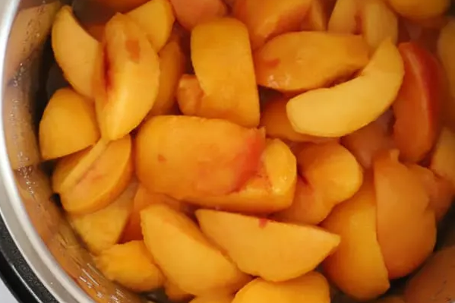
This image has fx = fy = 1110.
the peach slice at (x=267, y=244) broader than 60 millimeters
(1) No (2) Yes
Answer: (1)
What's the depth of the peach slice at (x=267, y=244) in this frame?
(1) 501 millimeters (2) 314 millimeters
Answer: (1)
